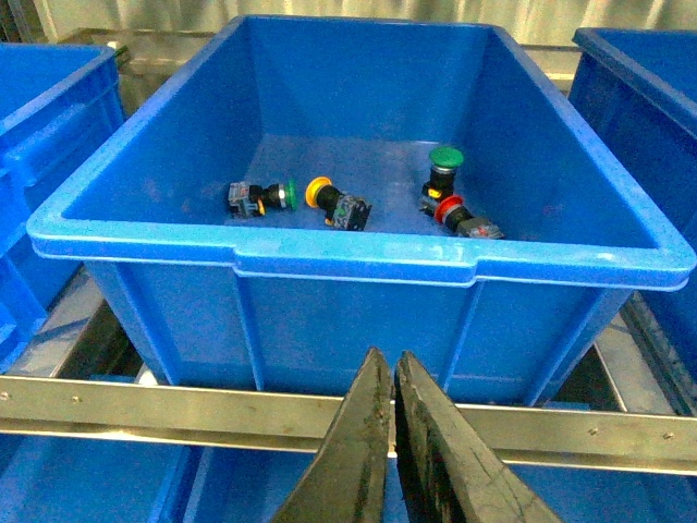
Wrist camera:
The gripper's remaining advance to be level with the yellow cap @ <310, 193> is 41.8 cm.
Measured against the claw, the yellow cap @ <310, 193> lies left.
